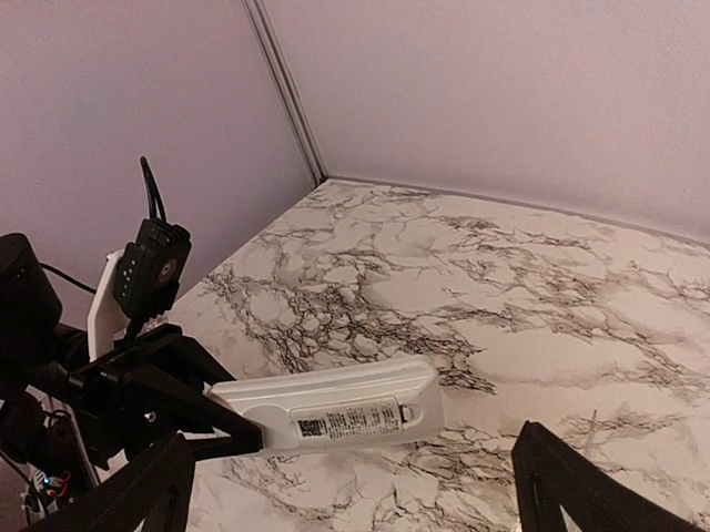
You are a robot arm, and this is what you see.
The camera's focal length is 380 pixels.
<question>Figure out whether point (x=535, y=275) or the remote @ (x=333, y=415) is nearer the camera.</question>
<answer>remote @ (x=333, y=415)</answer>
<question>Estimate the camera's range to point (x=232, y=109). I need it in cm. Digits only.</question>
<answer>72.6</answer>
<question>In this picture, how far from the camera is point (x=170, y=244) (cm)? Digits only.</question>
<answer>18.3</answer>
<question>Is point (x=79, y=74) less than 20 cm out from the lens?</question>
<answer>No.</answer>
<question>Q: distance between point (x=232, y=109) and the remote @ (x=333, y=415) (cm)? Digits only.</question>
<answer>71.0</answer>
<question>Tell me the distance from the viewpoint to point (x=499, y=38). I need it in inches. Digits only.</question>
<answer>17.5</answer>
